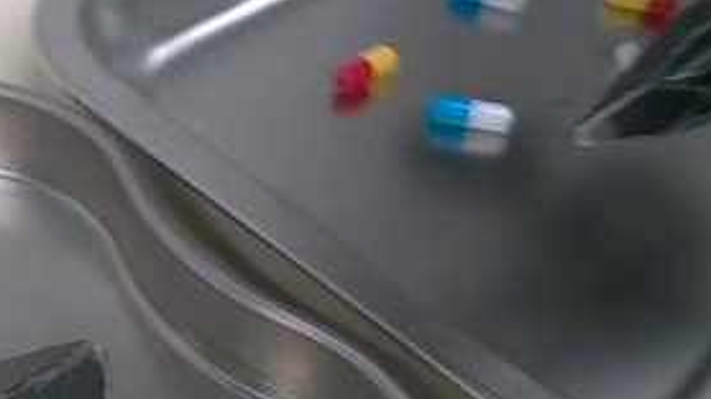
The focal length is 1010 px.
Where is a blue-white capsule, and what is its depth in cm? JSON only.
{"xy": [466, 121], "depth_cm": 26.2}
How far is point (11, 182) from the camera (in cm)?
22.4
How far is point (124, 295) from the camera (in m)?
0.207
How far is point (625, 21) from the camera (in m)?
0.307
